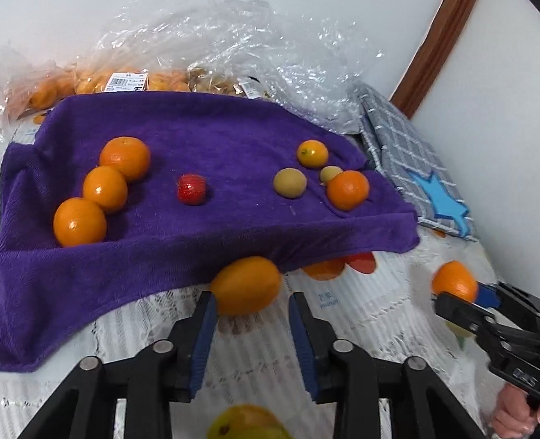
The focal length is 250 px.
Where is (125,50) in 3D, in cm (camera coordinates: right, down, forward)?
(-19.9, -24.8, 25.7)

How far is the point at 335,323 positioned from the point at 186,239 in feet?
0.37

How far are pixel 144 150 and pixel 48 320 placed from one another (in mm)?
135

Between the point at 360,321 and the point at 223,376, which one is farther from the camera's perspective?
the point at 360,321

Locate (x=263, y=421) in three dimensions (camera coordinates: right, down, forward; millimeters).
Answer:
(-2, 102, 98)

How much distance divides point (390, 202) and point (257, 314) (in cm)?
18.6

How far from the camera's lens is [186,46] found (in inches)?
11.74

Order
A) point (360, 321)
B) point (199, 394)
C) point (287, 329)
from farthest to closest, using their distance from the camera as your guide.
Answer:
point (360, 321)
point (287, 329)
point (199, 394)

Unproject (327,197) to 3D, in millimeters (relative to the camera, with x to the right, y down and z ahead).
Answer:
(55, -22, 236)

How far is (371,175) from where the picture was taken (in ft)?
0.89

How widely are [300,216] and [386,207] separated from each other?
10.5 cm

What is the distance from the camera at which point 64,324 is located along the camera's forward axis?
0.09 metres

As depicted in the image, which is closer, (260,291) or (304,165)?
(260,291)

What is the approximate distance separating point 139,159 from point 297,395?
0.611ft

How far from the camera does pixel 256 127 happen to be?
0.30 metres

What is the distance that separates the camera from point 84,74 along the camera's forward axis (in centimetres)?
23.9

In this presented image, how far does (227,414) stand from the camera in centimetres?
9.6

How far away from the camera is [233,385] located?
10.8 cm

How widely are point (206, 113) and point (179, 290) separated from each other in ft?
0.69

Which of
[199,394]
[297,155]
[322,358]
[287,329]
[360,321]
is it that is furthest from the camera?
[297,155]

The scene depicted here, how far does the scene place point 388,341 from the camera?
158 mm

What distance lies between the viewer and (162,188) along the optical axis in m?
0.18
